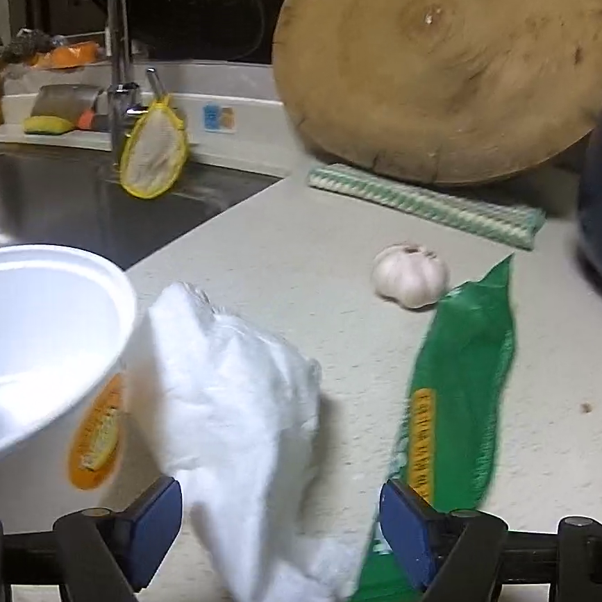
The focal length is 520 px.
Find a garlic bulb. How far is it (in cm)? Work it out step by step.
Position in the image: (411, 275)
Edges: (372, 271), (450, 283)
Size in the image = sqrt((450 - 372)^2 + (283 - 271)^2) = 79 px
True size: about 5.3 cm
Distance from the camera = focal length * true size / size in the image = 520 * 5.3 / 79 = 34.9 cm
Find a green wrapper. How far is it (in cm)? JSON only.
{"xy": [460, 410], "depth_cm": 24.4}
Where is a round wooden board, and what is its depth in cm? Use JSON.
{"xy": [446, 49], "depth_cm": 42.7}
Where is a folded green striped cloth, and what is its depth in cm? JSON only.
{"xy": [425, 202], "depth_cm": 45.4}
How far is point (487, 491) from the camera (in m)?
0.222
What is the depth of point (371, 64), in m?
0.475
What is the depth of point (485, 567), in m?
0.071
